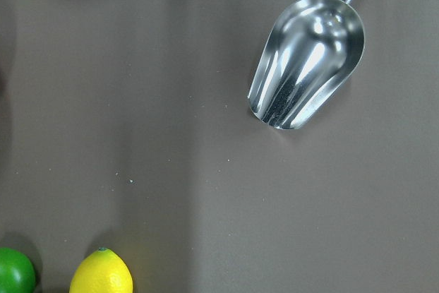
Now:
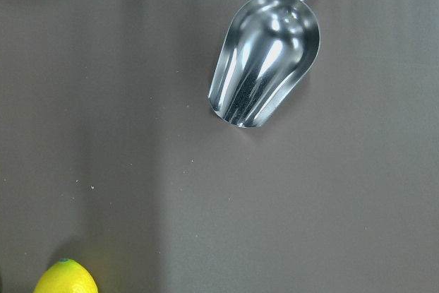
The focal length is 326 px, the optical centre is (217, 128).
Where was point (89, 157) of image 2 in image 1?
[129, 151]
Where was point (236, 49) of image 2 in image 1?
[277, 51]
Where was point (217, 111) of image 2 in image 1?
[255, 113]
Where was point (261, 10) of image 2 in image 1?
[304, 12]
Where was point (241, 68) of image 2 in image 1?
[281, 70]
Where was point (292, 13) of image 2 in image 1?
[336, 16]
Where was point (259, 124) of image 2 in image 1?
[297, 126]
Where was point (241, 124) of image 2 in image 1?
[279, 126]
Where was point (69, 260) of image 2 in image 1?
[107, 250]
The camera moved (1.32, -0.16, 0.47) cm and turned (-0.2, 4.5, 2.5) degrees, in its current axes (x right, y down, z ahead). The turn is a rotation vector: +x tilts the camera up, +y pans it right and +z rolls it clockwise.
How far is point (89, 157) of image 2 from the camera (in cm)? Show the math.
Match in image 1: (129, 151)
Lens distortion: small
Without the rotation = (129, 151) rotated by (0.2, -4.5, -2.5) degrees = (102, 155)
Shift in x = 102 − 89 = 13 px
Pixels from centre = 102 − 217 = -115 px
Depth = (focal length × move right − pixels from centre × move ahead) / shift = (326 × 1.32 − (-115) × 0.47) / 13 = (430.32 − (-54.05)) / 13 = 484.37 / 13 = 37.3 cm
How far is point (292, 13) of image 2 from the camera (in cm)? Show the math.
Match in image 1: (336, 16)
Lens distortion: small
Without the rotation = (336, 16) rotated by (0.2, -4.5, -2.5) degrees = (303, 13)
Shift in x = 303 − 292 = 11 px
Pixels from centre = 303 − 217 = 86 px
Depth = (focal length × move right − pixels from centre × move ahead) / shift = (326 × 1.32 − 86 × 0.47) / 11 = (430.32 − 40.42) / 11 = 389.9 / 11 = 35.4 cm
